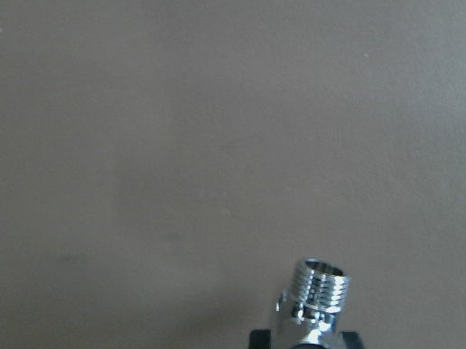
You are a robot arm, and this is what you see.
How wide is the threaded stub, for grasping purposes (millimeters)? 19 millimeters
